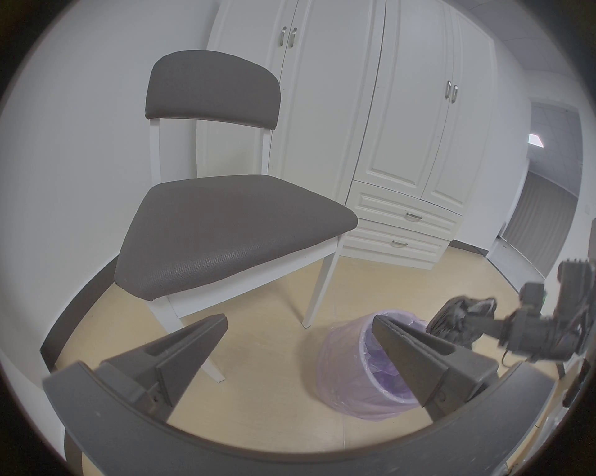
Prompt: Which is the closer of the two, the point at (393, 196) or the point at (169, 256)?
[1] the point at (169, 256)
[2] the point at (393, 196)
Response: 1

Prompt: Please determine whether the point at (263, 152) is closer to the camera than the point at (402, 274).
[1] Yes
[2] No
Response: 1

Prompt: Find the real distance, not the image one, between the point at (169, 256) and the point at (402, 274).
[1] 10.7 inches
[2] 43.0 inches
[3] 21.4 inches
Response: 2

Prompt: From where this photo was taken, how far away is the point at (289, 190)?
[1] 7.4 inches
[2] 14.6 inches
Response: 2

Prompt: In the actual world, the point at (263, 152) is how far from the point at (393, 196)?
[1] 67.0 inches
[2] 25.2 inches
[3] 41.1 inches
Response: 2

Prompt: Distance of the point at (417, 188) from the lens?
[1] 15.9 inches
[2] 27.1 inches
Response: 2

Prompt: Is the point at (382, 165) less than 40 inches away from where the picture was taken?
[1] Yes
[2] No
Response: 1

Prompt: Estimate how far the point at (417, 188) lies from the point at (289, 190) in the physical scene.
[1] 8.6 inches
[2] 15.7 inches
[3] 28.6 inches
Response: 3

